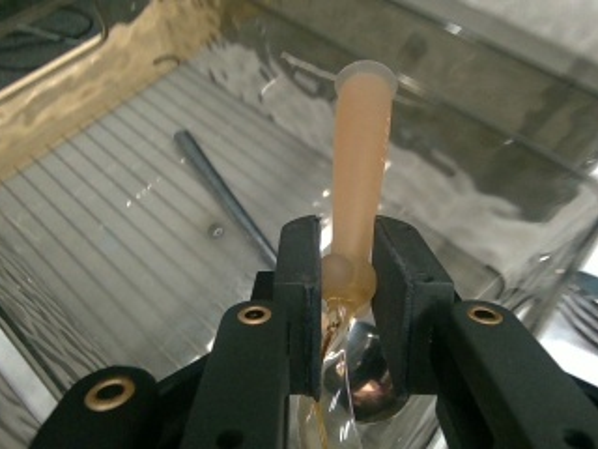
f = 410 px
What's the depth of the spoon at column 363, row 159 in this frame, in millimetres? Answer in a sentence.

Relative to the camera, the spoon at column 363, row 159 sits at a depth of 103 millimetres.

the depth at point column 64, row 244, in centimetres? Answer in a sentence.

In camera coordinates, point column 64, row 244 has a depth of 20.8 centimetres.

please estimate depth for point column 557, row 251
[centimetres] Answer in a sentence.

In this image, the depth of point column 557, row 251 is roughly 14.3 centimetres.

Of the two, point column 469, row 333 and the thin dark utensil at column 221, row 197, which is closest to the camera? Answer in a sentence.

Looking at point column 469, row 333 and the thin dark utensil at column 221, row 197, what sits nearer the lens is point column 469, row 333.

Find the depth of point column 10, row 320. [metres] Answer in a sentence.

Point column 10, row 320 sits 0.112 metres from the camera.

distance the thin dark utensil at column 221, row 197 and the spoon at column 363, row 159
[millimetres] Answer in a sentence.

The distance of the thin dark utensil at column 221, row 197 from the spoon at column 363, row 159 is about 130 millimetres.

